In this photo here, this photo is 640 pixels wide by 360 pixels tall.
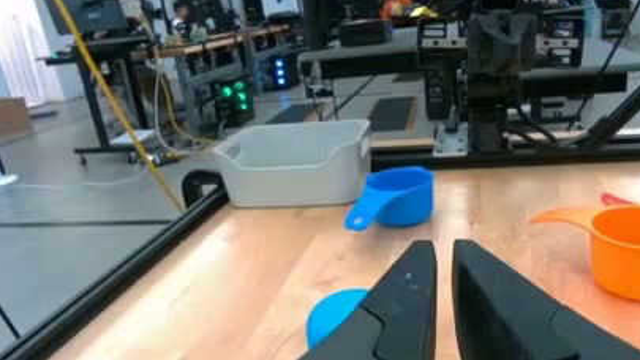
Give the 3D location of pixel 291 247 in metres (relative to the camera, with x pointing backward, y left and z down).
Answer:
(-0.567, 0.028, 0.073)

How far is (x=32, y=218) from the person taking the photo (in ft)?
11.430

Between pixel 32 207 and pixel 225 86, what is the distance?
2089 millimetres

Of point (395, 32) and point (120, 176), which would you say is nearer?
point (395, 32)

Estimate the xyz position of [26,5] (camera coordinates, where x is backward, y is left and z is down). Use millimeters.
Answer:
(-5913, 3067, -1851)

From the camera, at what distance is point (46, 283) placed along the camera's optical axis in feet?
8.534

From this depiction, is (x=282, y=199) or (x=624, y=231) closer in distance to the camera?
(x=624, y=231)

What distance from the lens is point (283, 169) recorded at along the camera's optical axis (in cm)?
65.9

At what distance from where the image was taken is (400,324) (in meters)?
0.068

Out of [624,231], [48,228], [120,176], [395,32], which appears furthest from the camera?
[120,176]

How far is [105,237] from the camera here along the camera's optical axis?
3.027m

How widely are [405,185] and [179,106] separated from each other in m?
4.753

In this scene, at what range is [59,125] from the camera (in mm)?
5960

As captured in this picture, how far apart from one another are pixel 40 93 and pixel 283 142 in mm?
6150

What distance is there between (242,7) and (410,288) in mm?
6122

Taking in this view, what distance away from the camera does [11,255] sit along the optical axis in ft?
9.798

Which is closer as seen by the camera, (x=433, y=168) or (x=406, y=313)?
(x=406, y=313)

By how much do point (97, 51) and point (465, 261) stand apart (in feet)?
15.109

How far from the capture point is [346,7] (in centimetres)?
124.1

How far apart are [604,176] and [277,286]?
441mm

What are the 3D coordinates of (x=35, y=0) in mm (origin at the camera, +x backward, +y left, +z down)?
(-5911, 2973, -1905)

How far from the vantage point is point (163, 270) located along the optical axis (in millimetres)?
562

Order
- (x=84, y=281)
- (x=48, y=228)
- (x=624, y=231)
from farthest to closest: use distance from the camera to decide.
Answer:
(x=48, y=228) → (x=84, y=281) → (x=624, y=231)
